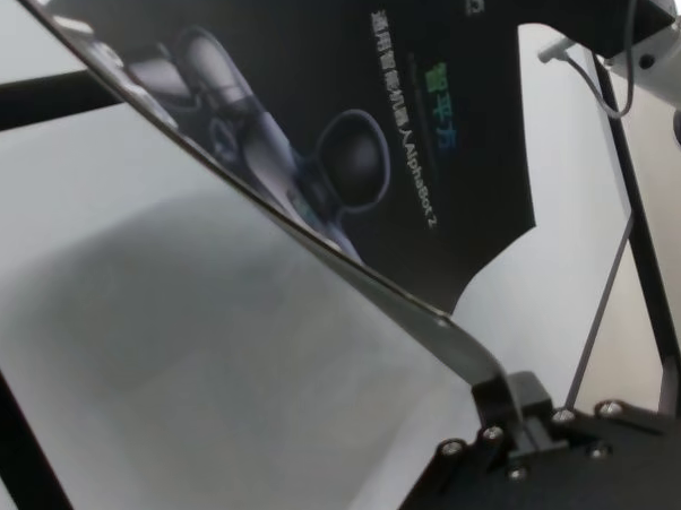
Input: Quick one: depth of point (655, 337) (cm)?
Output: 147.3 cm.
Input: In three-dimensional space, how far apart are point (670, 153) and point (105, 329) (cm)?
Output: Close to 138.7 cm.
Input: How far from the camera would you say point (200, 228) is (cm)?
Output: Close to 36.2 cm.
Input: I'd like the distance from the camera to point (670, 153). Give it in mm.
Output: Looks like 1418 mm.
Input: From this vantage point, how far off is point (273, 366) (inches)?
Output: Close to 15.2 in.
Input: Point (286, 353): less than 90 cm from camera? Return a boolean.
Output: true
